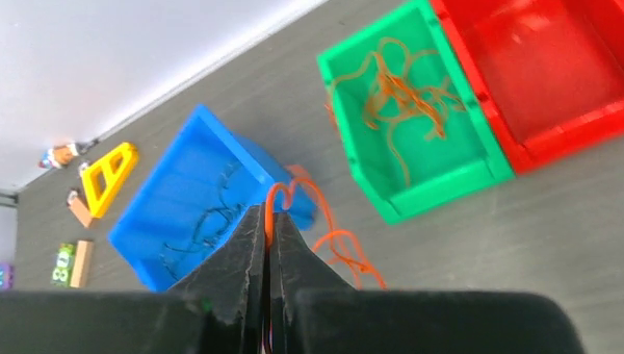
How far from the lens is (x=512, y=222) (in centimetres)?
41.5

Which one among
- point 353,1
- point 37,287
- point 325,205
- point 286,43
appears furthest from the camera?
point 37,287

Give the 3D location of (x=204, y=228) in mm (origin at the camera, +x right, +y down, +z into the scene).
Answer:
(-145, 69, 595)

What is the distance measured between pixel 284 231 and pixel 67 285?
72.9 cm

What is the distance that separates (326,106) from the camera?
0.541 m

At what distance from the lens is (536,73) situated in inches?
16.90

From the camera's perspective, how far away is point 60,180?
821 mm

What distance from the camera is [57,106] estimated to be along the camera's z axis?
700 millimetres

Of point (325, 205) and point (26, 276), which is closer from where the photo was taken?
point (325, 205)

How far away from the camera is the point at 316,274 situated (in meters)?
0.090

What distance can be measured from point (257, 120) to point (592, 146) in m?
0.373

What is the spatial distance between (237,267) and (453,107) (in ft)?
1.341

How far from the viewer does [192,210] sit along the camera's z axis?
22.97 inches

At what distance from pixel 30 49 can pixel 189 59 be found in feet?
0.713

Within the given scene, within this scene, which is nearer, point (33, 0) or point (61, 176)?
point (33, 0)

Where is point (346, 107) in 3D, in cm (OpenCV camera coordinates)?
(3.3, -6.8, 44.7)

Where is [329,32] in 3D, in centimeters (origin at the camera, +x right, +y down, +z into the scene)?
(2.1, -18.2, 56.8)

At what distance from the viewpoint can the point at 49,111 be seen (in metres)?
0.707

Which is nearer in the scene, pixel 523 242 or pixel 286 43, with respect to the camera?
pixel 523 242

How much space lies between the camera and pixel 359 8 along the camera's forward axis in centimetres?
55.2

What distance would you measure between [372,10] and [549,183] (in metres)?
0.279

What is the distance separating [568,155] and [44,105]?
0.720 meters

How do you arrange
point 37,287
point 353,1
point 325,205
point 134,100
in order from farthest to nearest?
point 37,287 > point 134,100 > point 353,1 > point 325,205
